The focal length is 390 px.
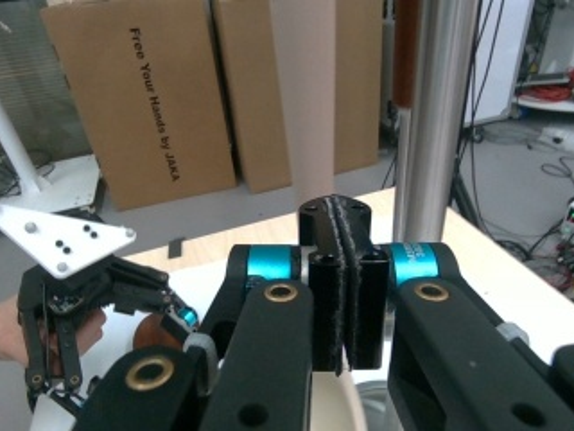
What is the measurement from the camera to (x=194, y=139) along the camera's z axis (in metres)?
1.912

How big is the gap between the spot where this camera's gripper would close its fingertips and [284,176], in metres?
1.938

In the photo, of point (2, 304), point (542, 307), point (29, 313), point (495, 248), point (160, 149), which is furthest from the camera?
point (160, 149)

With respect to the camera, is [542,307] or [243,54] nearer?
[542,307]

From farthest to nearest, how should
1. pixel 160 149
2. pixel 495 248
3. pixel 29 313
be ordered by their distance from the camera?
1. pixel 160 149
2. pixel 495 248
3. pixel 29 313

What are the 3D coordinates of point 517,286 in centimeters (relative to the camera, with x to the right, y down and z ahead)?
(28.8, 8.9, 48.2)

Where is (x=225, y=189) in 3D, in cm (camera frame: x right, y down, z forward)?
(-32.7, -13.8, 207.6)

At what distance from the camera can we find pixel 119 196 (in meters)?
1.955

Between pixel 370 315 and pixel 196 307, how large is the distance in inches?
17.16

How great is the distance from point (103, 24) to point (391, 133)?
1.552 m

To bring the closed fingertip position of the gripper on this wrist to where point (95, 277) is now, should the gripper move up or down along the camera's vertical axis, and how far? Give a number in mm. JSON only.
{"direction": "down", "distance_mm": 42}

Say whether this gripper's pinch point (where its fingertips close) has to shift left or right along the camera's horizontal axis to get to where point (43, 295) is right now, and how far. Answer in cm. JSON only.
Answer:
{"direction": "left", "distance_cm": 18.6}

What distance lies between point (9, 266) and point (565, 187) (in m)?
2.558

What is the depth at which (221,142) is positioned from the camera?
1.961 metres

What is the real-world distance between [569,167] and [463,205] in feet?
3.165

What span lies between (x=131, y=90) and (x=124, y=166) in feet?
1.201

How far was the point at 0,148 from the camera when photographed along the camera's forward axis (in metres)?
2.274

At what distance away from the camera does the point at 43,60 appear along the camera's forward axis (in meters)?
2.202

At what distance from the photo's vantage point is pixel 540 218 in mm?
1648

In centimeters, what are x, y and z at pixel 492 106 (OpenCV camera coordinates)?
(124.7, -65.9, 233.8)

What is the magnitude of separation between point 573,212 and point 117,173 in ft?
6.401

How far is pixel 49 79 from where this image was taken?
2262mm

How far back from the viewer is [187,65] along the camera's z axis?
1.728 m

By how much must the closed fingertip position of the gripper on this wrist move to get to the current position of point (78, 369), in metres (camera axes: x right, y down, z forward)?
(-0.159, 0.103, 0.166)

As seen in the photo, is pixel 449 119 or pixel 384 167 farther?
pixel 384 167

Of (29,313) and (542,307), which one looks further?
(542,307)

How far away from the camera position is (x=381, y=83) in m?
2.166
